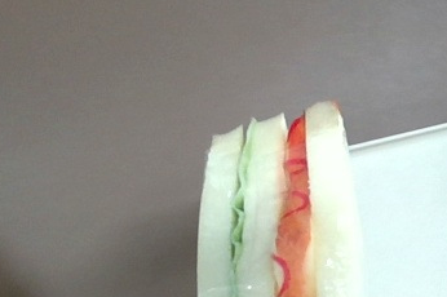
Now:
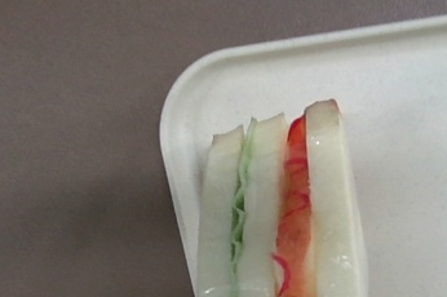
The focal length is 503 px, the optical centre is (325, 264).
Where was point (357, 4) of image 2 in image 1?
[382, 120]
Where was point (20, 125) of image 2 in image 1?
hidden
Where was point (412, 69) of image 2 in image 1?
[413, 149]
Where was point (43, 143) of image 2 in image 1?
hidden
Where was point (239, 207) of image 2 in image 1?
moved
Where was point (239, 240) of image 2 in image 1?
moved
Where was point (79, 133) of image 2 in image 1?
hidden
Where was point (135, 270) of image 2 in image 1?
hidden
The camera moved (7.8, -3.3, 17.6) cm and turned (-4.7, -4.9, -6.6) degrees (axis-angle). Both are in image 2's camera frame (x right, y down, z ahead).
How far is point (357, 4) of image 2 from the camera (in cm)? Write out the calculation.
Match in image 1: (382, 120)
Lens distortion: small
Without the rotation = (382, 120) rotated by (4.7, 4.9, 6.6) degrees = (448, 82)
Shift in x = 448 - 357 = 91 px
Pixels from centre = 448 - 325 = 123 px
Depth = (focal length * move right - pixels from centre * move ahead) / shift = (503 * 7.8 - 123 * 17.6) / 91 = (3923.4 - 2164.8) / 91 = 1758.6 / 91 = 19.3 cm
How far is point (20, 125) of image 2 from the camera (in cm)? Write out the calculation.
Match in image 1: hidden, so can't triangulate
Depth by eye: about 21.2 cm
